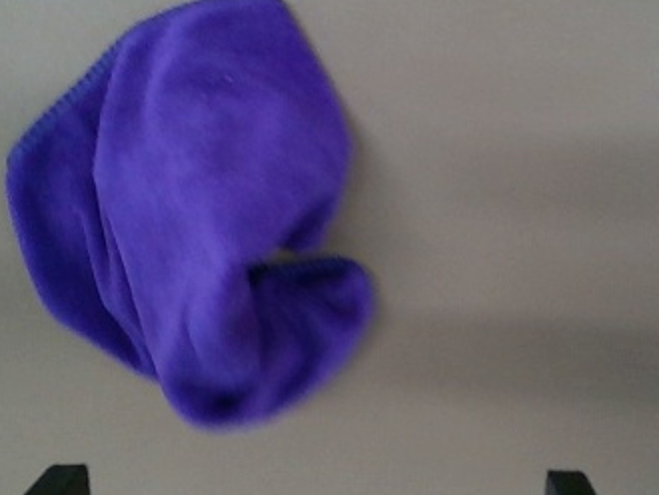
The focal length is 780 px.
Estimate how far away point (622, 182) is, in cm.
32.9
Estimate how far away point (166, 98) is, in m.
0.30
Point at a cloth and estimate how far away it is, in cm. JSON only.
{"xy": [174, 190], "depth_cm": 28.1}
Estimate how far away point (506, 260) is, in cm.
34.1
